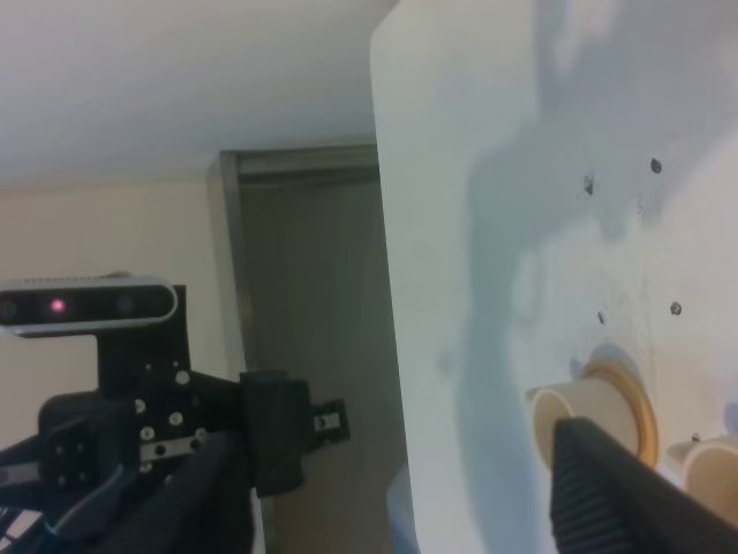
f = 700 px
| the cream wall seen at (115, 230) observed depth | 148.0 cm |
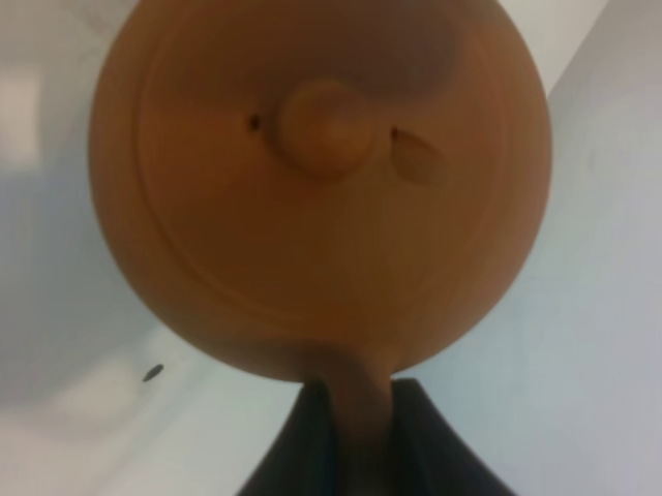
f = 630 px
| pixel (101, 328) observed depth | 22.1 cm |
